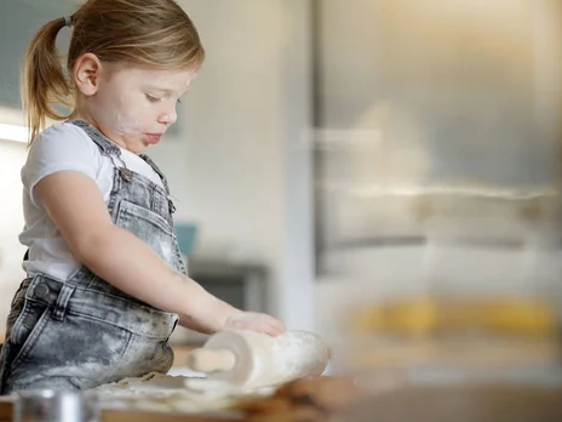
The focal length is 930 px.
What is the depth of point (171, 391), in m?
0.72
